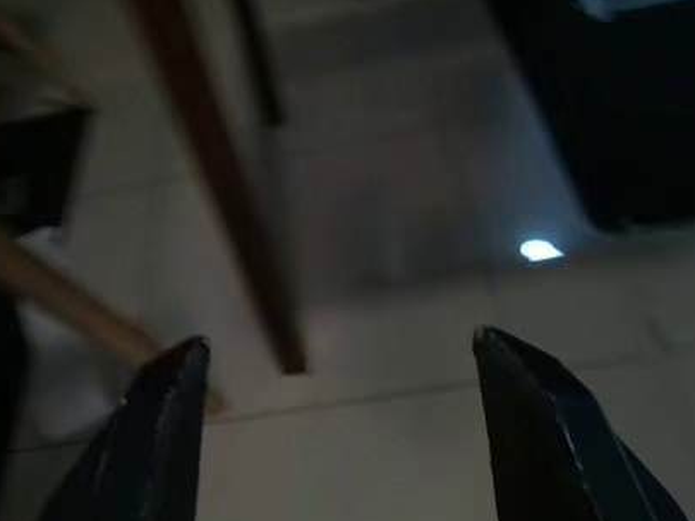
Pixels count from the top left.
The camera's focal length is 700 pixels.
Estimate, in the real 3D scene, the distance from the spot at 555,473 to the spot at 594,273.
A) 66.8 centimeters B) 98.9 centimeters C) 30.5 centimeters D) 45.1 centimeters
B) 98.9 centimeters

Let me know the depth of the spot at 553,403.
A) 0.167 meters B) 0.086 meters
B) 0.086 meters

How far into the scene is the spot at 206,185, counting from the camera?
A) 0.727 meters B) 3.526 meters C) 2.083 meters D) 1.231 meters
A) 0.727 meters

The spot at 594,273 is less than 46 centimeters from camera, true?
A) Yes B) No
B) No

